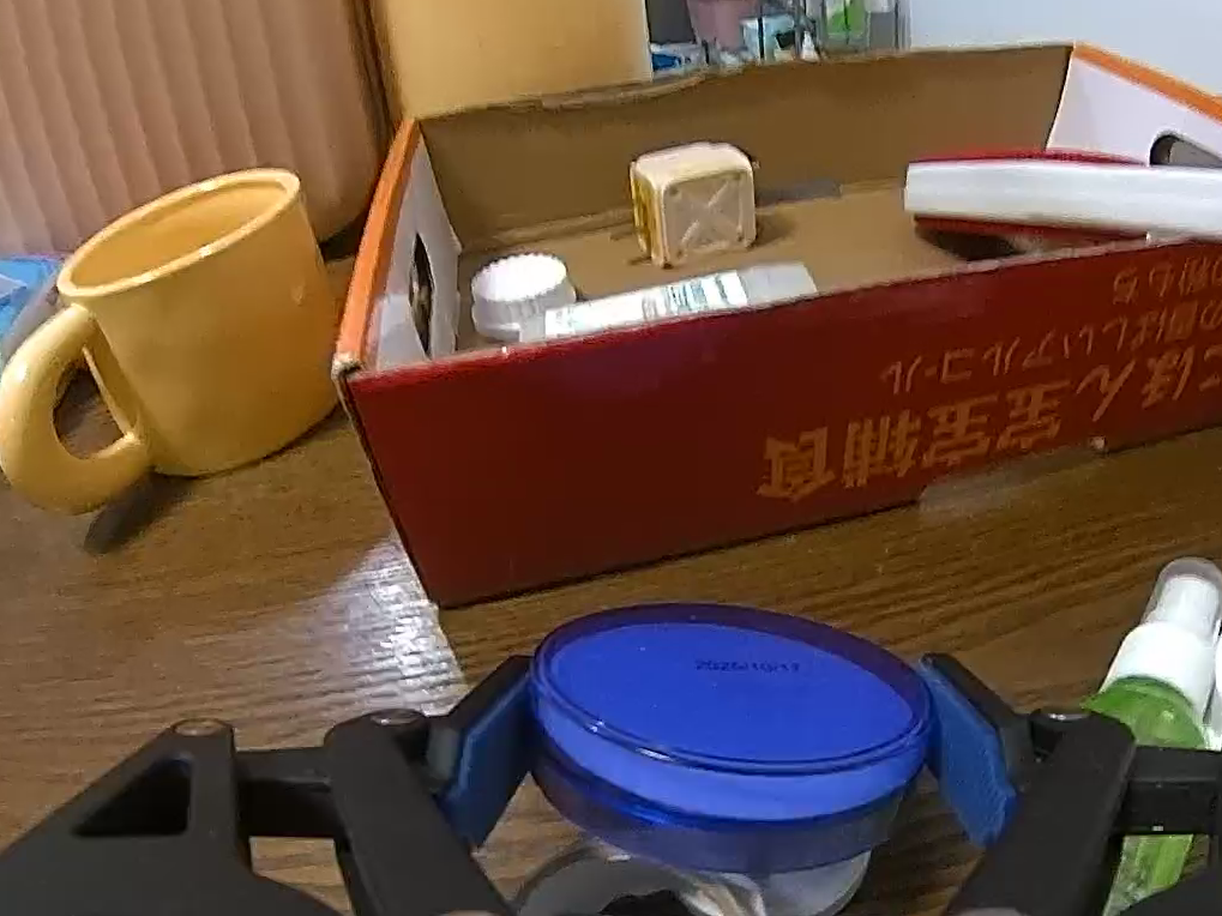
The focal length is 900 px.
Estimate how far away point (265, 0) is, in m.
0.321
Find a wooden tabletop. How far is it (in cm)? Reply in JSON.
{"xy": [196, 613], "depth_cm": 21.8}
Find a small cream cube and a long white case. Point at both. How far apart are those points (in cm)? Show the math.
Small cream cube: pixel (694, 205), depth ≈ 34.5 cm
Long white case: pixel (1133, 198), depth ≈ 22.0 cm
Difference across the image ≈ 12.7 cm
Depth difference = 34.5 − 22.0 = 12.5 cm
Total distance = √(difference across the image² + depth difference²) = √(12.7² + 12.5²) = 17.8 cm
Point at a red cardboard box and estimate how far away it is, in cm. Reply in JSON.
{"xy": [855, 421], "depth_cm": 21.1}
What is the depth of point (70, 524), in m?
0.252
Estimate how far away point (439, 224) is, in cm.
34.7
